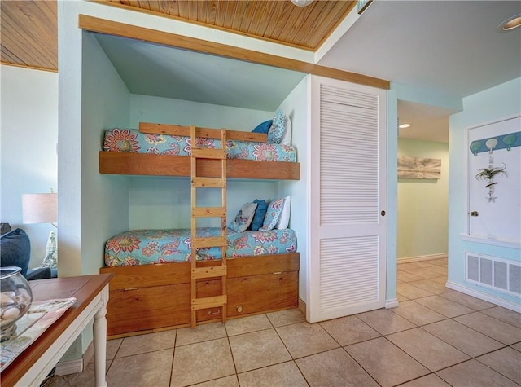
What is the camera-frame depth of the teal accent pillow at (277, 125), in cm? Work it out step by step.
Edge pixels: (281, 110), (269, 143)
Physical size across the view ≈ 39.9 cm
Size in the image = √((281 − 269)² + (143 − 110)²) = 35 px
Focal length ≈ 200 px
Distance from the camera = focal length × physical size ÷ size in the image = 200 × 39.9 ÷ 35 = 228.0 cm
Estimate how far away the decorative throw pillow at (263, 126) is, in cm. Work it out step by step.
Edge pixels: (251, 132), (272, 120)
Physical size across the view ≈ 29.2 cm
Size in the image = √((272 − 251)² + (132 − 120)²) = 24 px
Distance from the camera = focal length × physical size ÷ size in the image = 200 × 29.2 ÷ 24 = 243.3 cm
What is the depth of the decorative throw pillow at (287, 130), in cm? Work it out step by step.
Edge pixels: (288, 115), (282, 145)
Physical size across the view ≈ 34.5 cm
Size in the image = √((288 − 282)² + (145 − 115)²) = 31 px
Distance from the camera = focal length × physical size ÷ size in the image = 200 × 34.5 ÷ 31 = 222.6 cm
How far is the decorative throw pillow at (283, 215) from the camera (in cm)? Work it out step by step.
Edge pixels: (290, 195), (281, 229)
Physical size across the view ≈ 40.9 cm
Size in the image = √((290 − 281)² + (229 − 195)²) = 35 px
Distance from the camera = focal length × physical size ÷ size in the image = 200 × 40.9 ÷ 35 = 233.7 cm
